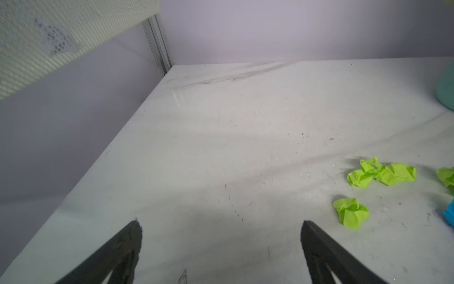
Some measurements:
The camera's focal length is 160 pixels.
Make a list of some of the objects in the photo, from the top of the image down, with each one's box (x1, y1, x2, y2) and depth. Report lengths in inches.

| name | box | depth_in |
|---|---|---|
| crumpled green paper | [347, 157, 417, 188] | 6.3 |
| crumpled green paper | [332, 198, 370, 229] | 5.5 |

